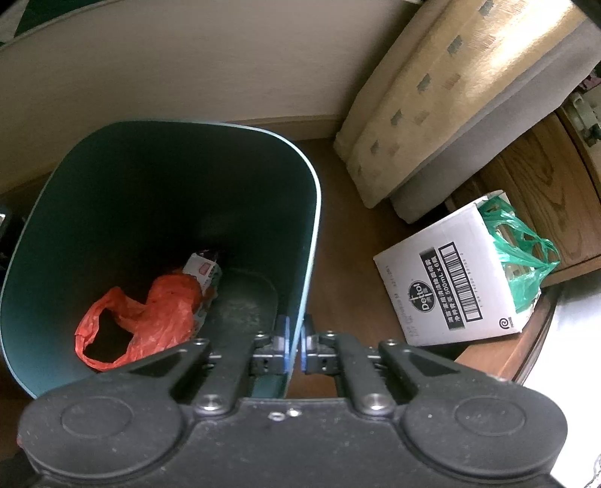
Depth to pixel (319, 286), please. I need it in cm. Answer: Around 45.1 cm.
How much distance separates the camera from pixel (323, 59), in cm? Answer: Around 33.5 cm.
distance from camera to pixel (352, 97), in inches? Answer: Around 17.5 in.
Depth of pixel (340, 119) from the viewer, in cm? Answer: Around 50.1 cm.
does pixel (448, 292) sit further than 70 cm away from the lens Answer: No.
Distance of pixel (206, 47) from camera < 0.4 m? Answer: Yes.
